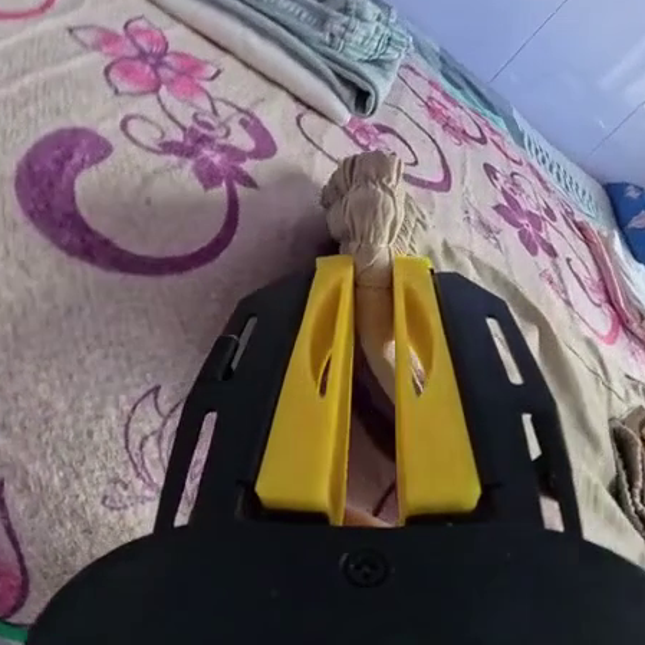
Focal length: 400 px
The camera sees the spot at pixel x=502, y=99 at a depth of 1.448 m.
As the crow flies, the spot at pixel x=595, y=286 to the spot at pixel x=148, y=479 is 0.955 m.
The distance from the camera to the spot at pixel x=362, y=489 is 0.248 m.
The 3D distance between the spot at pixel x=523, y=602 and the spot at pixel x=392, y=145 comes to 0.614 m.
Judging by eye, the spot at pixel x=523, y=602 is 0.045 m from the camera.
